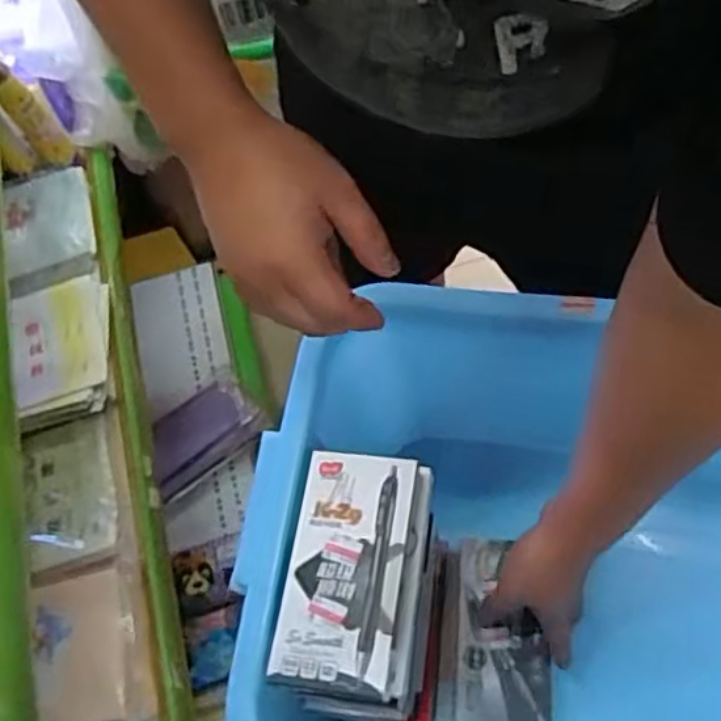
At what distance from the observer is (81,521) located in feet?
2.61

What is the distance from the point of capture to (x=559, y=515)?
0.54 m

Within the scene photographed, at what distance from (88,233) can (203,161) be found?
560 mm

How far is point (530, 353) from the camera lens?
75.0cm

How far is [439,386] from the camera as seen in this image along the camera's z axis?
75.0 centimetres

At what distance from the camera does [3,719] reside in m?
0.47

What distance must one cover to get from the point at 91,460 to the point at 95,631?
16.9 cm

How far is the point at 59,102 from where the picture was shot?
1.00 m

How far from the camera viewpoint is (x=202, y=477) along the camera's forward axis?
1.12m

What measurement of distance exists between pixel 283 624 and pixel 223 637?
0.56m

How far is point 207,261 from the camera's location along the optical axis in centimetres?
130.0

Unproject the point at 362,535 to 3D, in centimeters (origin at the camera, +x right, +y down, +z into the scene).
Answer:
(0.3, 11.1, 51.5)

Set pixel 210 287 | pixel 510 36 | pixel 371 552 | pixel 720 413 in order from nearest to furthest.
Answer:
pixel 510 36 < pixel 720 413 < pixel 371 552 < pixel 210 287

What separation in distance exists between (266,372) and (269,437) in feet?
2.44

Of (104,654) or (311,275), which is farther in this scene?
(104,654)

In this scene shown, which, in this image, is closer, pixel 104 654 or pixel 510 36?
pixel 510 36

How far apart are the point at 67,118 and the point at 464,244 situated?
0.55 meters

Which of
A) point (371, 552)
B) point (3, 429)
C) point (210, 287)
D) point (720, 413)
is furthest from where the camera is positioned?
point (210, 287)

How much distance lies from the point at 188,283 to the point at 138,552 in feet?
1.95

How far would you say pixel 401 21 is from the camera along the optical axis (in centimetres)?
33.9

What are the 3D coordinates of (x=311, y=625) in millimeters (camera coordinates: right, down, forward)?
(-28, 161, 494)

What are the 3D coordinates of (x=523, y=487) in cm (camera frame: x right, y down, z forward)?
(15.1, 11.5, 72.2)

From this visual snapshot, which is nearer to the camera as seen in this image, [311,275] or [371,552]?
[311,275]
